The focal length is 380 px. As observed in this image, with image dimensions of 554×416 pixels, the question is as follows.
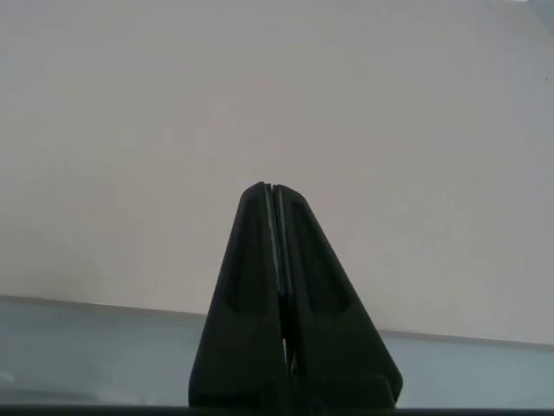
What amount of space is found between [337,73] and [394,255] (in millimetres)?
259

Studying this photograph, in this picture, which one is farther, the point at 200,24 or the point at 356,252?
the point at 200,24

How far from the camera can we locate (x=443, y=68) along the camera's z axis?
0.53m

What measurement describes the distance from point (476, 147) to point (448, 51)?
7.18 inches

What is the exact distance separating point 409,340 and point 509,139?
0.935ft

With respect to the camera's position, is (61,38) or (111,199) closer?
(111,199)

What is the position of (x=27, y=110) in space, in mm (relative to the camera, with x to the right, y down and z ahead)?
(-275, -108, 391)

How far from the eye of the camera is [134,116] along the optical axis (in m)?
0.41

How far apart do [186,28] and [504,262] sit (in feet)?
1.55

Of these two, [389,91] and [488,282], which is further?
[389,91]

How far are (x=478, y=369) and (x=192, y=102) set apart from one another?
39.8cm

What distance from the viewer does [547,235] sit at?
0.39 metres

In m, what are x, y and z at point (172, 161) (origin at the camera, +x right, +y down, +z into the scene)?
(-0.108, -0.048, 0.380)

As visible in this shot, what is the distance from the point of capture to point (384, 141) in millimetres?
435

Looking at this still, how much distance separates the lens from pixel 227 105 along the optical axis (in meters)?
0.43

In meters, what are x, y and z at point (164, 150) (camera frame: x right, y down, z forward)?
(-0.118, -0.060, 0.387)

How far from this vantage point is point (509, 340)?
1.083 feet

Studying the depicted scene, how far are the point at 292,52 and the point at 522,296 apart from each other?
378 mm

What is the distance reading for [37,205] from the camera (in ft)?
1.09

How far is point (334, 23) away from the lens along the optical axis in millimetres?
556

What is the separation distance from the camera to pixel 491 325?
333mm
